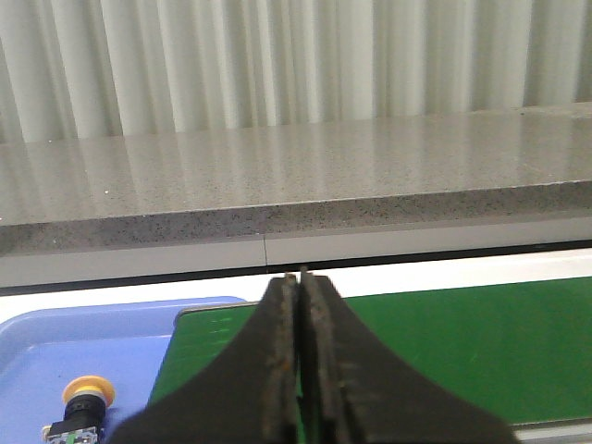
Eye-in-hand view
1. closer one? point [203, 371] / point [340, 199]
point [203, 371]
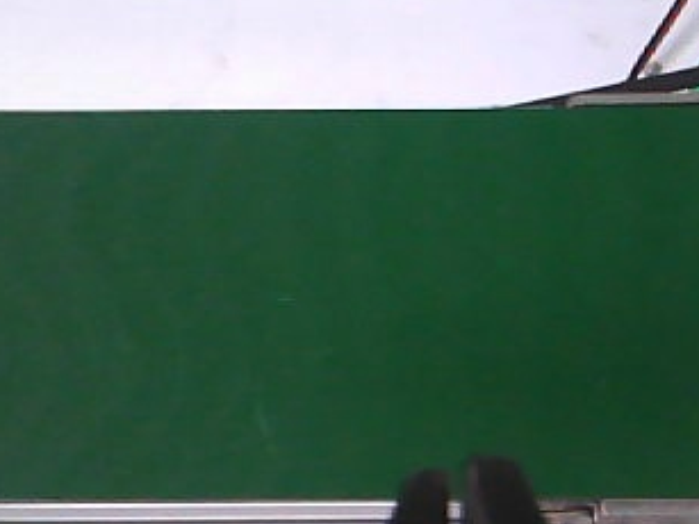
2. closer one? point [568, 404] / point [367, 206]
point [568, 404]
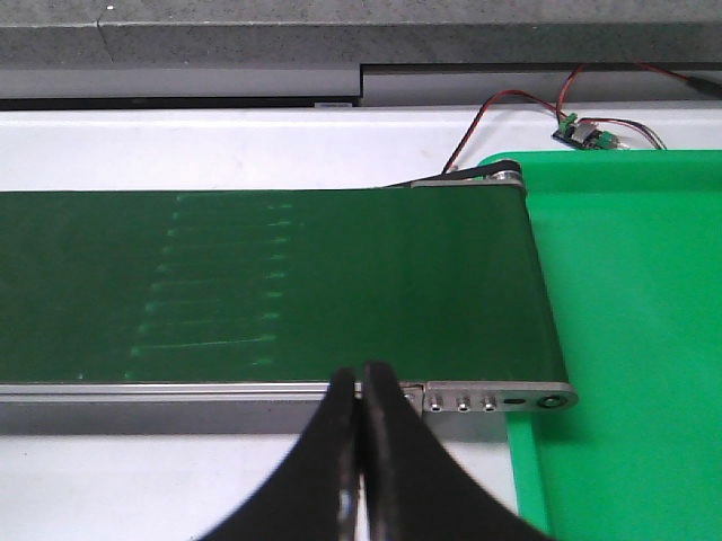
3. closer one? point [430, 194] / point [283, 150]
point [430, 194]
